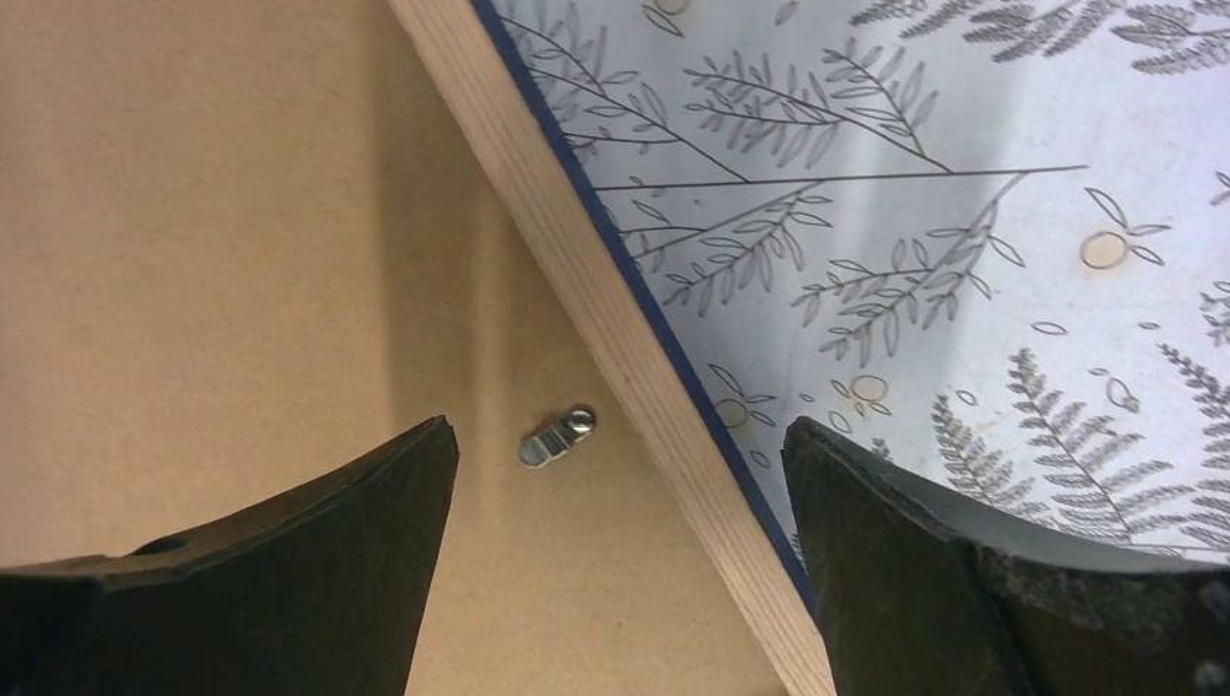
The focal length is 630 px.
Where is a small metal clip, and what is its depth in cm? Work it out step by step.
Pixel: (553, 441)
Edges: (522, 462), (594, 413)
Apparent span = sqrt((594 - 522)**2 + (462 - 413)**2) = 87 px
Actual span ~ 2.3 cm
Distance from the camera = focal length * actual span / apparent span = 630 * 2.3 / 87 = 16.7 cm
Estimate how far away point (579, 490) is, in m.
0.164
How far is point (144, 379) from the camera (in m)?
0.179
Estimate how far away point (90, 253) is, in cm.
16.9
